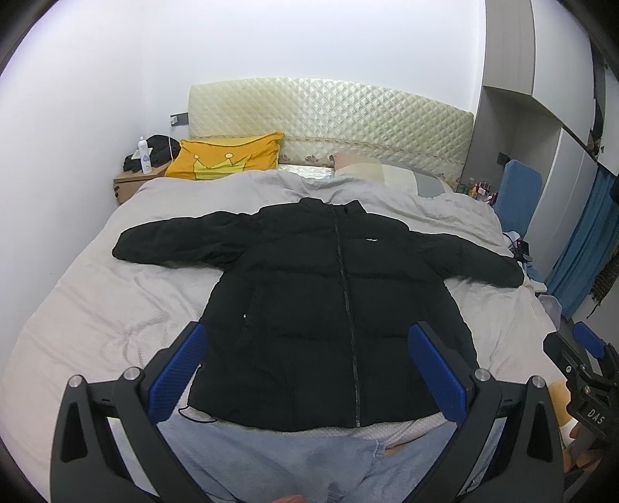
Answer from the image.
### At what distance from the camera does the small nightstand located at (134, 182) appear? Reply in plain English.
The depth of the small nightstand located at (134, 182) is 106.8 cm.

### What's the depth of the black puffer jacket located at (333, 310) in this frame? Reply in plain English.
The depth of the black puffer jacket located at (333, 310) is 45.4 cm.

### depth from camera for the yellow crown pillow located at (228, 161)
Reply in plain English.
In camera coordinates, the yellow crown pillow located at (228, 161) has a depth of 107.8 cm.

